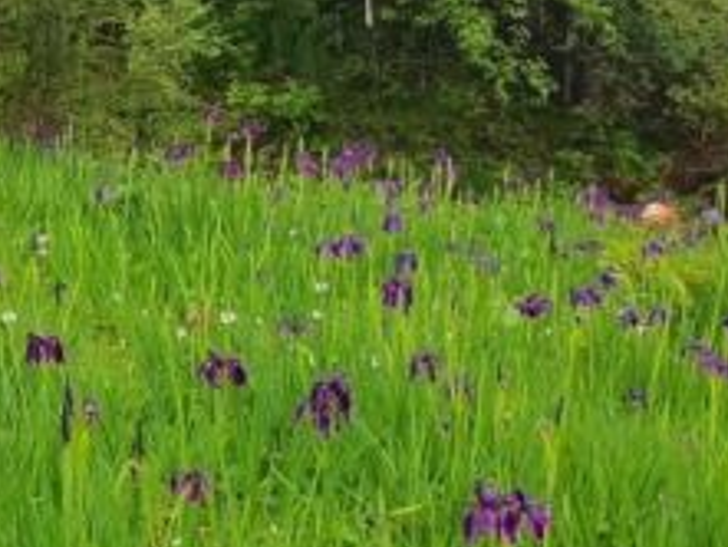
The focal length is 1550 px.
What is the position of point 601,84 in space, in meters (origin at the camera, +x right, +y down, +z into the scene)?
(2.98, -2.42, 20.51)

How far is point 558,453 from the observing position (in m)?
2.71

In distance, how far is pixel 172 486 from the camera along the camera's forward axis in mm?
2440

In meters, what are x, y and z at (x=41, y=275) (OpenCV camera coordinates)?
(-0.82, 0.00, 3.87)

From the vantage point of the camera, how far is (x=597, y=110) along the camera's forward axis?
67.2ft

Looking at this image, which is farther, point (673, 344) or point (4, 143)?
point (4, 143)

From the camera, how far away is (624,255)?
5402 millimetres

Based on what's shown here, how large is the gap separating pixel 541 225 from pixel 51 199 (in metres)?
2.06

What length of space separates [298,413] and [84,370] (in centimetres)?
42

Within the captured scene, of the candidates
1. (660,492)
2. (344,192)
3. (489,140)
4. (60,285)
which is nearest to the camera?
(660,492)

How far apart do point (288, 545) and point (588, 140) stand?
1847 cm

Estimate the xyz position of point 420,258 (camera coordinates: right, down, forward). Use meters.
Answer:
(0.16, -0.04, 4.53)

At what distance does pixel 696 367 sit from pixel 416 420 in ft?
3.23

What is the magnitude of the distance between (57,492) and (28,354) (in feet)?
1.89

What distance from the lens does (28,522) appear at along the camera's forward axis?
2.12m

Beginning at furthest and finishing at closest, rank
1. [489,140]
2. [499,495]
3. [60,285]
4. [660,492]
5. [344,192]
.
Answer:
[489,140] → [344,192] → [60,285] → [660,492] → [499,495]

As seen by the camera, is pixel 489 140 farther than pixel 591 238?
Yes

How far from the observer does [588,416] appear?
2.90 meters

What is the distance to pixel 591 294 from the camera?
13.8ft

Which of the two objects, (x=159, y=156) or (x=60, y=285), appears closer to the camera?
(x=60, y=285)

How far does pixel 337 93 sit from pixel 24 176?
14.4 meters

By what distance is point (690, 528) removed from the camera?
101 inches

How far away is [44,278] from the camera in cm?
381
